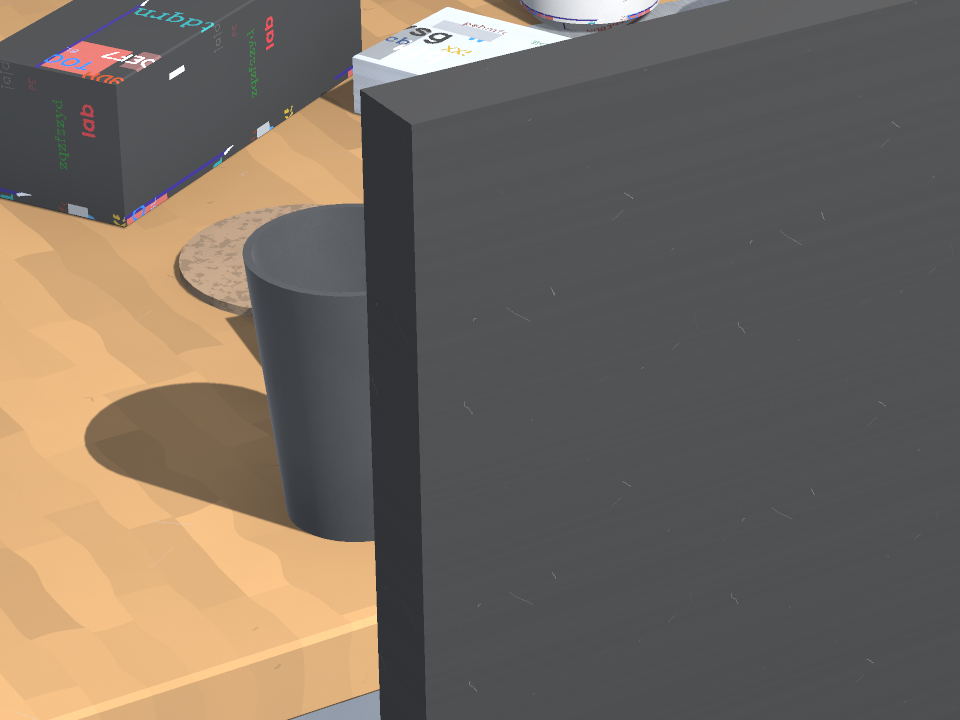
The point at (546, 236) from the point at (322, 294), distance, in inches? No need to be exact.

18 inches.

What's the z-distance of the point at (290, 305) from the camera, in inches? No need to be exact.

44 inches.

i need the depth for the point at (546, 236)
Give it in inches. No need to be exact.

26 inches.

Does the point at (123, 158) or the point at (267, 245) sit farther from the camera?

The point at (123, 158).

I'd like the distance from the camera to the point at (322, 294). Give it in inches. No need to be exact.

44 inches.

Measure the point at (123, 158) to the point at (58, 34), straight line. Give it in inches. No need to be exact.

3 inches.

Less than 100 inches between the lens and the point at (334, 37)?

Yes.

